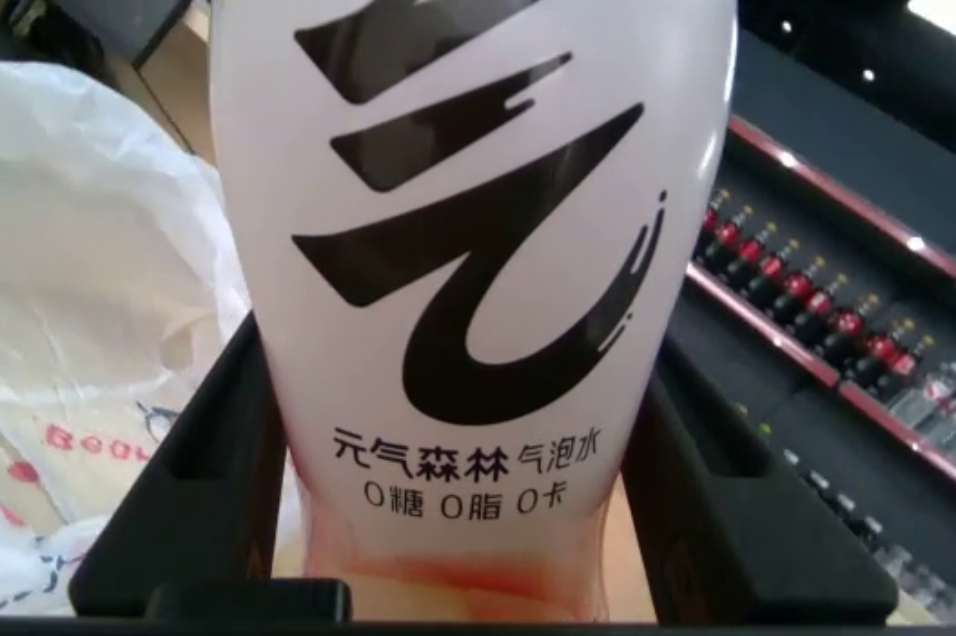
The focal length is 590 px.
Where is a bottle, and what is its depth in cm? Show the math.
Pixel: (788, 305)
Opposite edges: (774, 319), (819, 257)
Apparent span = sqrt((819 - 774)^2 + (319 - 257)^2) = 77 px
True span ≈ 22.4 cm
Depth = focal length * true span / apparent span = 590 * 22.4 / 77 = 171.6 cm
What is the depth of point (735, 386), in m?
1.88
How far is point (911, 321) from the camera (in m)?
1.65
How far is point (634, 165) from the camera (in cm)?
6.3
